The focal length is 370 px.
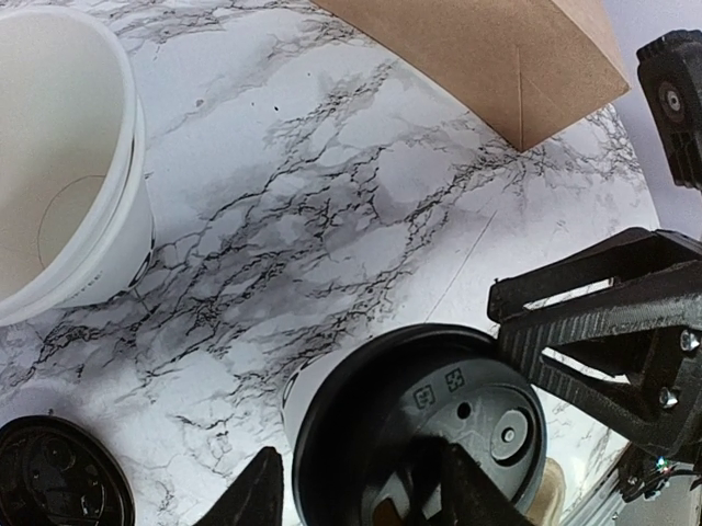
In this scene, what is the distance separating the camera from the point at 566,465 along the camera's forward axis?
26.4 cm

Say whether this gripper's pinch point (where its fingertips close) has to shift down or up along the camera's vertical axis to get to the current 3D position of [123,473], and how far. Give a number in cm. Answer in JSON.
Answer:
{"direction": "down", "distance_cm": 4.8}

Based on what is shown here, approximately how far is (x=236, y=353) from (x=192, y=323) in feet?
0.093

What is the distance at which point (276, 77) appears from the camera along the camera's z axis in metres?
0.220

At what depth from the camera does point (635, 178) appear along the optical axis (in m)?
0.384

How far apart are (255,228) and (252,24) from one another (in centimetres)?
15.5

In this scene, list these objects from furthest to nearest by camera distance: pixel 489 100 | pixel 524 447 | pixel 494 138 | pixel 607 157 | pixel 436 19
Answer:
pixel 607 157
pixel 494 138
pixel 489 100
pixel 436 19
pixel 524 447

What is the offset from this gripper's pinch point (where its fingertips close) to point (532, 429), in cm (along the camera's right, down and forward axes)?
(5.5, -0.2, 1.0)

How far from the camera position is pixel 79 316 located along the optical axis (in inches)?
6.22

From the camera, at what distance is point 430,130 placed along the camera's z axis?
258 millimetres

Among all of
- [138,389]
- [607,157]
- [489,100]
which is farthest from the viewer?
[607,157]

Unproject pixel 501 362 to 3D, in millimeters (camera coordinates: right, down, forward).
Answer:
(46, 29, 110)

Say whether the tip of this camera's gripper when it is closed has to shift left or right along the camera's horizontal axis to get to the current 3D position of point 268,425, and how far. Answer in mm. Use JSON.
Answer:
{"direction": "left", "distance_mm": 50}

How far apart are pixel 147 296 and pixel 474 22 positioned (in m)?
0.267

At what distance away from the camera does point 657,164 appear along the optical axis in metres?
0.408

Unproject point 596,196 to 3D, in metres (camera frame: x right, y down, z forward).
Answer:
(0.253, -0.078, 0.333)

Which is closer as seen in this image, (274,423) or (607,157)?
(274,423)

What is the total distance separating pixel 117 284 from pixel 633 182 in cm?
53.2

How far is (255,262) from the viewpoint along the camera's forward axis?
0.199m

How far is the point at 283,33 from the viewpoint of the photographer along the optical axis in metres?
0.227

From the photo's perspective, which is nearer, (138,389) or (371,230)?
(138,389)

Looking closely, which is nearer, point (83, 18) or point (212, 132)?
point (83, 18)

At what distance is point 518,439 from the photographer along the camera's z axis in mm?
100

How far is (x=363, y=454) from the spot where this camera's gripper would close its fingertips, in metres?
0.014

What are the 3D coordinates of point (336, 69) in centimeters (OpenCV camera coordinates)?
(-1.5, -14.3, 23.7)

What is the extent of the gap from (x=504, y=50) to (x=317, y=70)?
5.24 inches

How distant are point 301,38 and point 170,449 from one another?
0.278m
